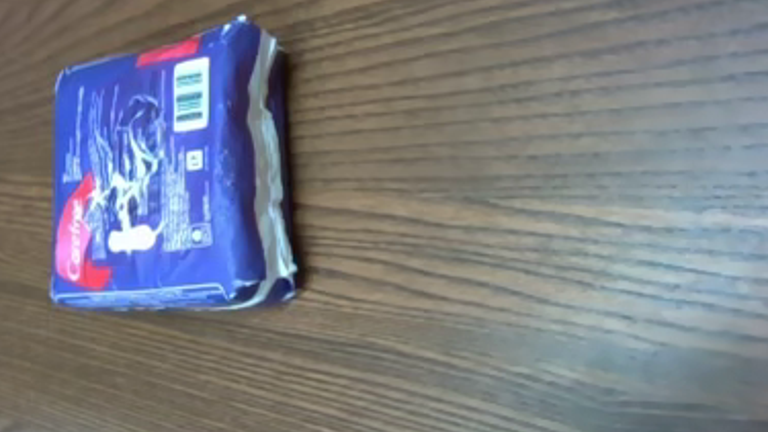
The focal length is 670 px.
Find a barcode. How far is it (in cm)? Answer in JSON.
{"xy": [191, 72], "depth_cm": 30.1}
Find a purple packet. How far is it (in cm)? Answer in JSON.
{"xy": [168, 113], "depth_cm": 30.5}
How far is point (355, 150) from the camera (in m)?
0.325
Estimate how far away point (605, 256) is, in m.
0.268
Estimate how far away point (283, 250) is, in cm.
31.5
